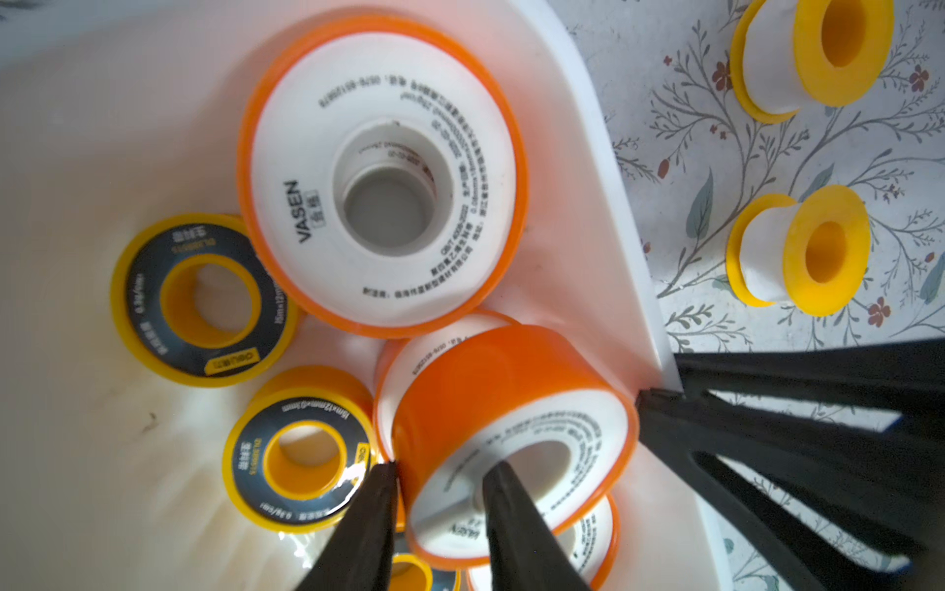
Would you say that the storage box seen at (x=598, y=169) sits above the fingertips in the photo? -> yes
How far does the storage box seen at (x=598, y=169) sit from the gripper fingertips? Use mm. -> 88 mm
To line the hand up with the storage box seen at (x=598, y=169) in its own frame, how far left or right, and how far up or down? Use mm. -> right 37 mm, up 77 mm
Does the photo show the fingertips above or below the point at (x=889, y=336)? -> below
